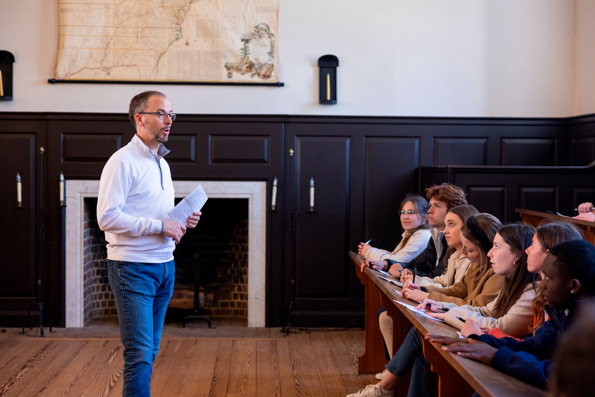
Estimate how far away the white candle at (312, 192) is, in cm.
449.6
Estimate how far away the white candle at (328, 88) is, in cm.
477.3
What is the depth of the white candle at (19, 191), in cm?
442.6
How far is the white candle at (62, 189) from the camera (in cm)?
448.4
